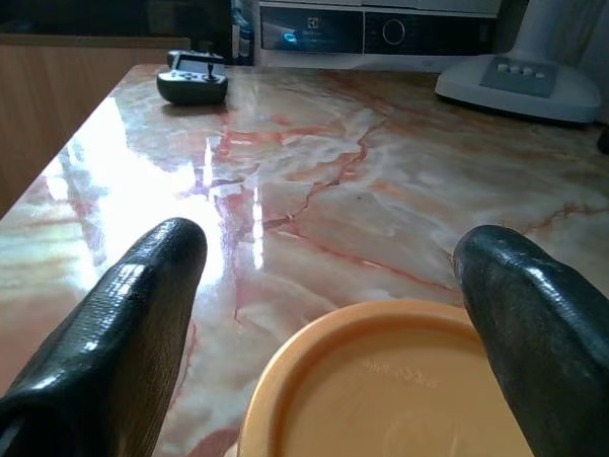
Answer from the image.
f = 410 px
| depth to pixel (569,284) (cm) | 7.1 |
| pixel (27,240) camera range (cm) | 29.3 |
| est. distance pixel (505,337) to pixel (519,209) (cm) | 33.3 |
